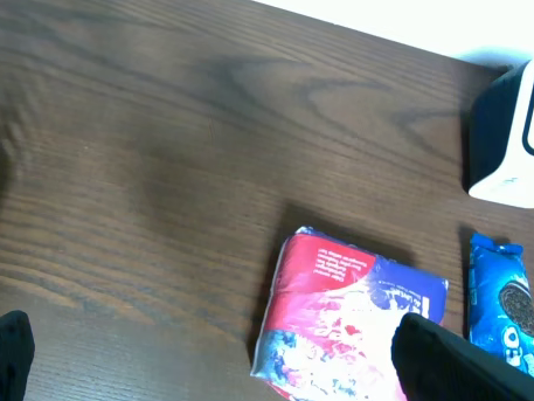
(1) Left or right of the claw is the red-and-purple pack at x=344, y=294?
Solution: Right.
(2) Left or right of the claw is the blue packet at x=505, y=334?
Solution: Right.
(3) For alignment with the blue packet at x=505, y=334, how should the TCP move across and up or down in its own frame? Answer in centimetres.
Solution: 25.1 centimetres to the right / 17.2 centimetres down.
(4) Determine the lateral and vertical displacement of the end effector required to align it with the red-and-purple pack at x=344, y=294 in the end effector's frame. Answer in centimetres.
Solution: 9.8 centimetres to the right / 11.4 centimetres down.
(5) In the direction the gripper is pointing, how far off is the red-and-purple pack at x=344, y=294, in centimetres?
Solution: 15.1 centimetres.
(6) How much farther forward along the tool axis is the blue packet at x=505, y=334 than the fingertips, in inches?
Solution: 6.6 inches.
